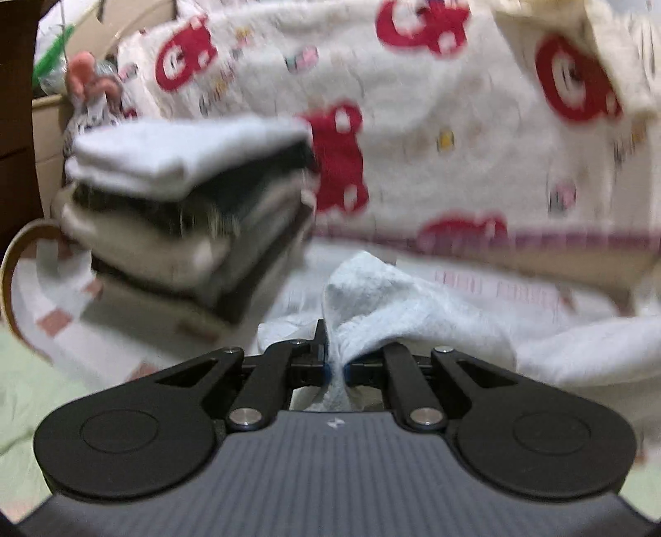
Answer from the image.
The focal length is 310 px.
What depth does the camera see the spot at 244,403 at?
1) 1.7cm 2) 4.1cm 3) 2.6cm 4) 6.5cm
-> 4
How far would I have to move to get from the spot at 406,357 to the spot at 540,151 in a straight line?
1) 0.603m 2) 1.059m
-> 1
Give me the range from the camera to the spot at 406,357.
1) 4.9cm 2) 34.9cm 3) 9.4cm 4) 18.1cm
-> 3
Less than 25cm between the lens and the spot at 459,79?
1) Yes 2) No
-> 2
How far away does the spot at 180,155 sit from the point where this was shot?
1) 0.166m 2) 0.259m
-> 2
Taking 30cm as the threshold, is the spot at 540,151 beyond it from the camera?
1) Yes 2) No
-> 1
